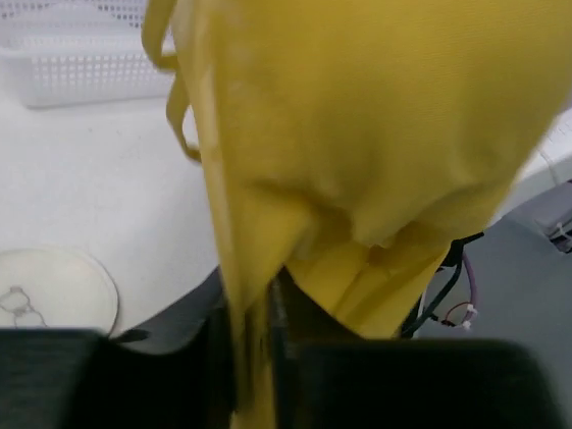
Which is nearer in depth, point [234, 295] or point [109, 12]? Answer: Looks like point [234, 295].
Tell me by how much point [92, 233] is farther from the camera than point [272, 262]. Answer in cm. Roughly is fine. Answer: by 32 centimeters
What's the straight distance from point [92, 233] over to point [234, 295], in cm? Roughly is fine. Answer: Roughly 39 centimeters in a straight line.
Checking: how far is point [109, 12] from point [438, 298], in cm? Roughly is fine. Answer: Just about 72 centimeters.
